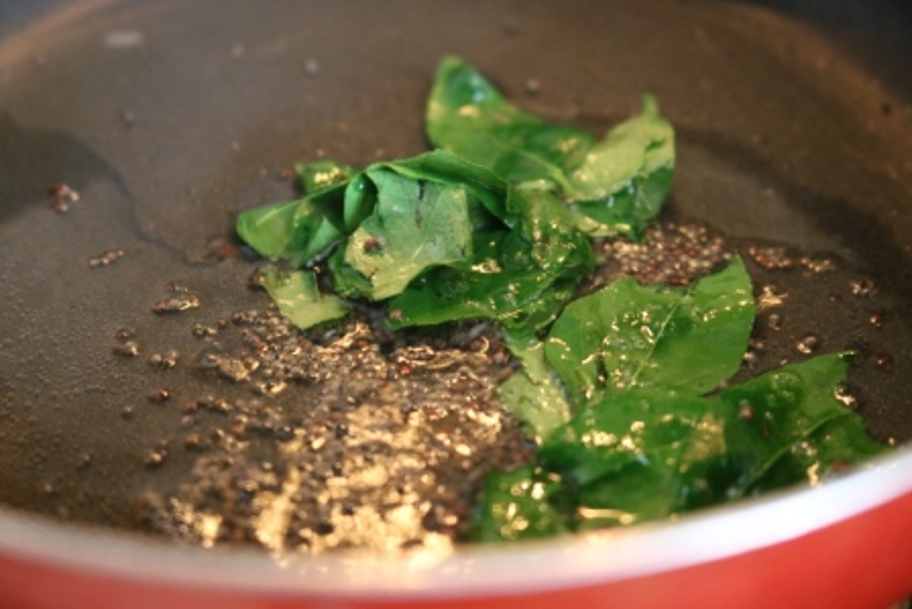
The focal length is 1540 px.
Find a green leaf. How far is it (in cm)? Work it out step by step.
Position in the image: (705, 445)
Endpoints: (550, 469), (856, 416)
Span in the image = √((856 - 550)² + (469 - 416)²) = 311 px
Actual span ≈ 4.5 cm
Distance from the camera = focal length × actual span / span in the image = 1540 × 4.5 / 311 = 22.3 cm
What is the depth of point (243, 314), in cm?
25.2
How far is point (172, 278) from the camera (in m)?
0.260
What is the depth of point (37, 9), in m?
0.323
